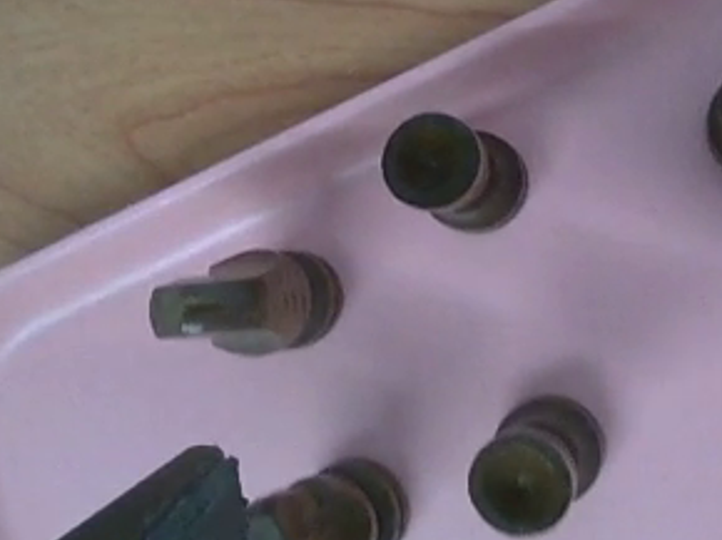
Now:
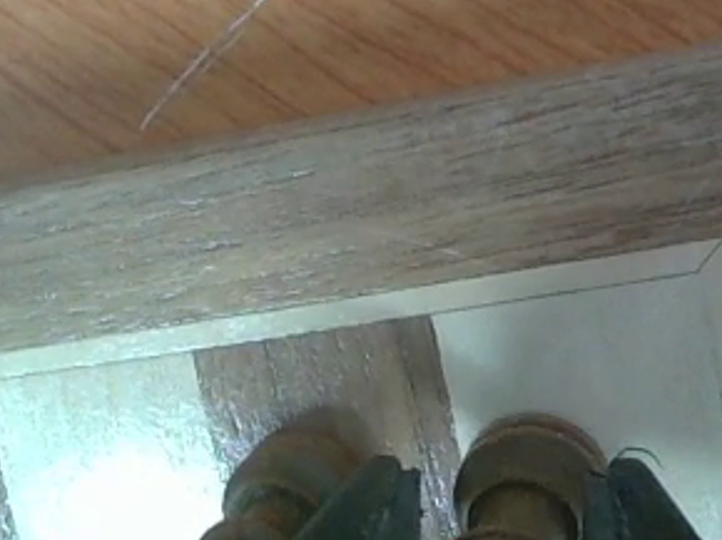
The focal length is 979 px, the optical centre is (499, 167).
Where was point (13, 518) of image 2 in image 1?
out of view
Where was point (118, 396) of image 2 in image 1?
out of view
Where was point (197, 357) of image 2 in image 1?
out of view
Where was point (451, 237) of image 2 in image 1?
out of view
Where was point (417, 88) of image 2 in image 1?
out of view
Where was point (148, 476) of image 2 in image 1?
out of view
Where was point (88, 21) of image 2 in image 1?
out of view
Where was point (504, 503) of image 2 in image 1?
on the gripper
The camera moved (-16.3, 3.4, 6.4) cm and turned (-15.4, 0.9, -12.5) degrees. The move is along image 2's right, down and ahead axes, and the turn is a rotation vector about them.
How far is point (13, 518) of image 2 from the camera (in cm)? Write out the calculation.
Same point in image 1: out of view, so can't triangulate
Estimated depth ≈ 12.1 cm
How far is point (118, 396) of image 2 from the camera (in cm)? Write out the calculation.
Same point in image 1: out of view, so can't triangulate
Estimated depth ≈ 11.7 cm
